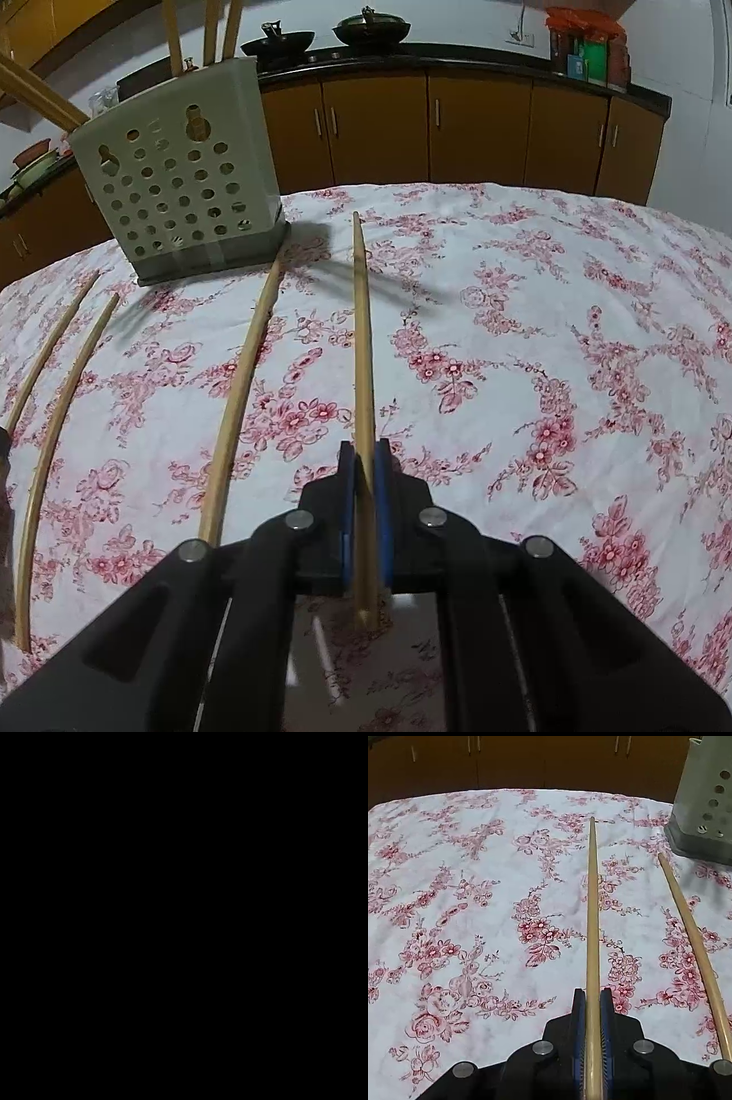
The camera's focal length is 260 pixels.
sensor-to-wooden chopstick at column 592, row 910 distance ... 6.6 inches
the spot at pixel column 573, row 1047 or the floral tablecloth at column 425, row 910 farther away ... The floral tablecloth at column 425, row 910
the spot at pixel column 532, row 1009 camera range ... 5.0 inches
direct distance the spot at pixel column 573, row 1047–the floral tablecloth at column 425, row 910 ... 5.8 inches
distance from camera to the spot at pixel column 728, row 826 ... 7.2 inches
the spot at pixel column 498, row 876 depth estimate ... 7.7 inches
